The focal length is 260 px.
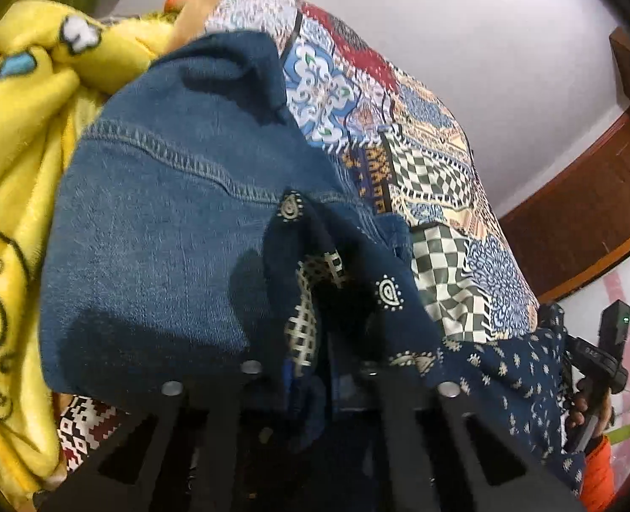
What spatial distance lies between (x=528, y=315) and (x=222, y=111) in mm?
358

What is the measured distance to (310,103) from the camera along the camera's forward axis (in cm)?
26.2

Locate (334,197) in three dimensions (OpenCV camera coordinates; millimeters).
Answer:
(16, -49, 212)

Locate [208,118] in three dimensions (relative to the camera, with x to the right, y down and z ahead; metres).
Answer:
(-0.074, -0.095, 0.151)

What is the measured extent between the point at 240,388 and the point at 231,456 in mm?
25

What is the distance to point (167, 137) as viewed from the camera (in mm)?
123

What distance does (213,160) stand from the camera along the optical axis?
5.88 inches

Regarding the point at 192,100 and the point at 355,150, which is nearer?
the point at 192,100

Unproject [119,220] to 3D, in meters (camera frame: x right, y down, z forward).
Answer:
(-0.090, -0.016, 0.093)

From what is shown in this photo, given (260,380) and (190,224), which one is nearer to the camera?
(260,380)

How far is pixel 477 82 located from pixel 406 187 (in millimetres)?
1327

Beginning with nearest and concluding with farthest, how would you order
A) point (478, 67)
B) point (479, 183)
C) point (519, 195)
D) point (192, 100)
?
point (192, 100) < point (479, 183) < point (478, 67) < point (519, 195)

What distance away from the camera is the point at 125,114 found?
10.3 centimetres

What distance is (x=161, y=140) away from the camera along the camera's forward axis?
0.120 m

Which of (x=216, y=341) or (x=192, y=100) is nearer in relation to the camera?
(x=216, y=341)

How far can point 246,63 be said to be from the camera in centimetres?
14.7

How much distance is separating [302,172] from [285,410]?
19.8 centimetres

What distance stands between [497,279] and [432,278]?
0.270 ft

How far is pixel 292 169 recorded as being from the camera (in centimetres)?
21.7

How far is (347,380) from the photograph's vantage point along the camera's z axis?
77mm

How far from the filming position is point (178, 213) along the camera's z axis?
4.67 inches

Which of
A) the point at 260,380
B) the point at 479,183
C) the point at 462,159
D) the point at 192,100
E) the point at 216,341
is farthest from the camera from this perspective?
the point at 479,183
